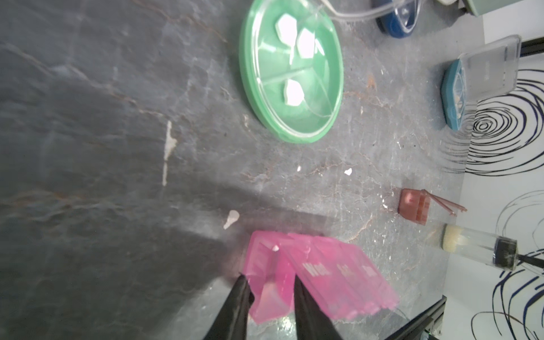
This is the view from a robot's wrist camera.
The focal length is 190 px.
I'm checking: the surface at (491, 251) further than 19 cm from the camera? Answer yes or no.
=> Yes.
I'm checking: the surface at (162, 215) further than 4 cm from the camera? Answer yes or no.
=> Yes.
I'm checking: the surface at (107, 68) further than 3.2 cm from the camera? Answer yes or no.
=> Yes.
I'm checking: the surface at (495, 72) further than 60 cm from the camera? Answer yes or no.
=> No.
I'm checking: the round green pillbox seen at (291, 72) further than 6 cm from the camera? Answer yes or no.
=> Yes.
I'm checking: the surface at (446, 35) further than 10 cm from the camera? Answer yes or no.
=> Yes.
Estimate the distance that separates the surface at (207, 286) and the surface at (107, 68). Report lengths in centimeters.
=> 10.1
